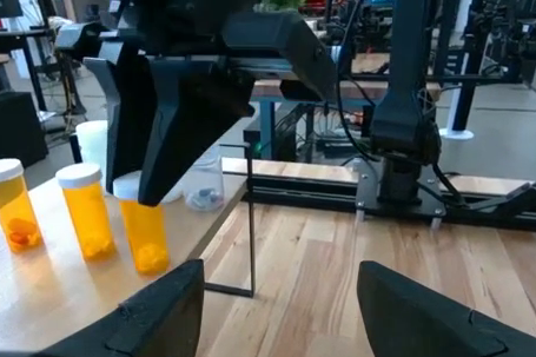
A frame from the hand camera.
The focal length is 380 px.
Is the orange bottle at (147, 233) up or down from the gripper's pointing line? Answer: down
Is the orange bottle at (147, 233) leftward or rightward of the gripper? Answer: left
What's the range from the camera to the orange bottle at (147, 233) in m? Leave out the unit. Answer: 0.237
